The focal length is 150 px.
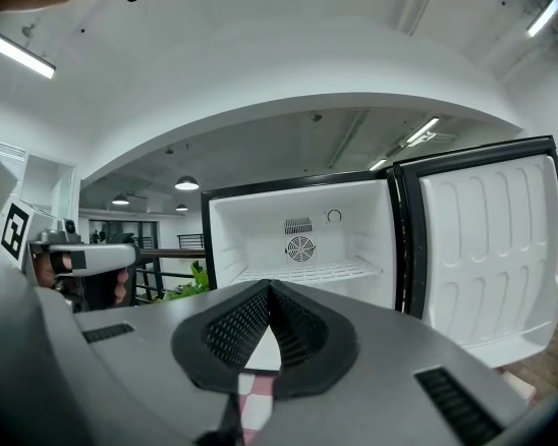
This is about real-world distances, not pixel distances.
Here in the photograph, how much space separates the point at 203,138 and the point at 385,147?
4.915 metres

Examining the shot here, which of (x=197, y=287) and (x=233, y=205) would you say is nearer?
(x=233, y=205)

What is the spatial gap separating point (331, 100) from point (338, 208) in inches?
46.51

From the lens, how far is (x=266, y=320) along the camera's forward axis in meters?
0.104

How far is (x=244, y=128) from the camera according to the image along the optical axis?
2.591 m

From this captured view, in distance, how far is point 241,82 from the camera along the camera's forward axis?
1082 mm

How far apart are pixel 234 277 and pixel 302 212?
0.285 meters

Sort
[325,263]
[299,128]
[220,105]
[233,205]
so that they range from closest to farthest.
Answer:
1. [233,205]
2. [325,263]
3. [220,105]
4. [299,128]

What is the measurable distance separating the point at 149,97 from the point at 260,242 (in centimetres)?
231.1

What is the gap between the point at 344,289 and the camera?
493mm

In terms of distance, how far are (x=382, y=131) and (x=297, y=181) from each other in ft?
14.222

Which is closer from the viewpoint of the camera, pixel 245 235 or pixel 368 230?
pixel 368 230

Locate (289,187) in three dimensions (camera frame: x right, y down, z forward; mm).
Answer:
(21, -68, 296)

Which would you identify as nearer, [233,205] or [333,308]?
[333,308]

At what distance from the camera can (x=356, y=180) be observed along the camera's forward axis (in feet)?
0.935

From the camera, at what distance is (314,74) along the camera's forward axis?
1.011 meters

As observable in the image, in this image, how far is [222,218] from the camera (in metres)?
0.341

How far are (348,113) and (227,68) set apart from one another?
2.397 meters

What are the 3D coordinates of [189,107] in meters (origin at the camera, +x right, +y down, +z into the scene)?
(-0.877, -1.129, 1.141)

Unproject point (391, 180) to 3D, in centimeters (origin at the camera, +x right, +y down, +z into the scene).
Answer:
(21.9, -7.7, 25.7)

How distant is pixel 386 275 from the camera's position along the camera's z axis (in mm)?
300

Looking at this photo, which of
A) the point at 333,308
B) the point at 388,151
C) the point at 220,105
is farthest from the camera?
the point at 388,151

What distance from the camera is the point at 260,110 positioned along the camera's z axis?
1.137 meters
